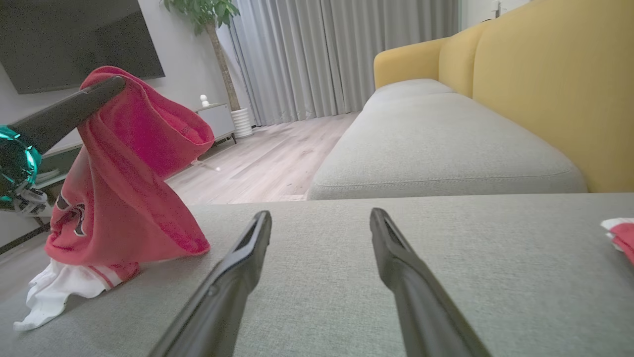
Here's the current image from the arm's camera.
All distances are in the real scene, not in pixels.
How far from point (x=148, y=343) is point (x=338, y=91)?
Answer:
That's roughly 366.7 cm.
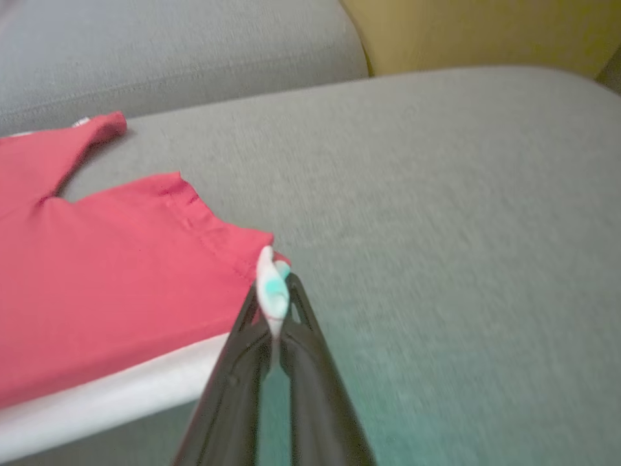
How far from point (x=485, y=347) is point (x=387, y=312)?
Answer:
That's roughly 4.6 cm.
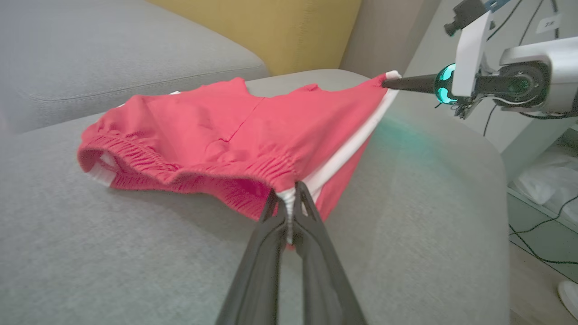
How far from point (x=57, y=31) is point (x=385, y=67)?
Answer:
That's roughly 92.6 cm.
